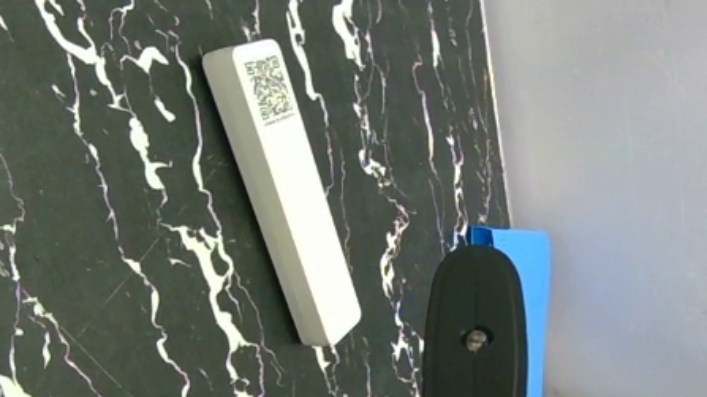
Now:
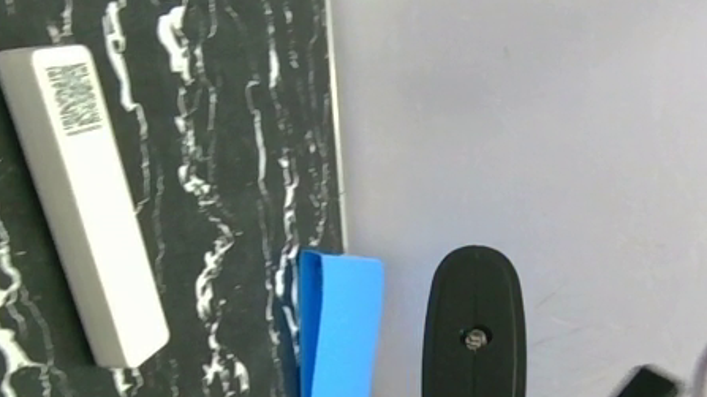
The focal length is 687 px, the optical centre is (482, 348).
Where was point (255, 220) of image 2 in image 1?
[428, 199]
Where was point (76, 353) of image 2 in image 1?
[283, 333]
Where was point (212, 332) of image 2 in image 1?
[397, 310]
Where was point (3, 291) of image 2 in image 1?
[222, 277]
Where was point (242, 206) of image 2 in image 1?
[416, 186]
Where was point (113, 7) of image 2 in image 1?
[293, 2]
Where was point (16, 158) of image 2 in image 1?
[224, 153]
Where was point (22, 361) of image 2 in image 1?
[241, 341]
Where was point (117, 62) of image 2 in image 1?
[300, 54]
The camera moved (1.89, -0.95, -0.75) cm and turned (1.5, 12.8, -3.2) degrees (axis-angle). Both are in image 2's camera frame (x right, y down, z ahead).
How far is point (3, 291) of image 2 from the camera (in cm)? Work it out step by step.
Match in image 1: (222, 277)
Lens distortion: too large to triangulate
Estimated depth ≈ 28.9 cm
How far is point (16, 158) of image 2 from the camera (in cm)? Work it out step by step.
Match in image 1: (224, 153)
Lens distortion: too large to triangulate
Estimated depth ≈ 29.2 cm
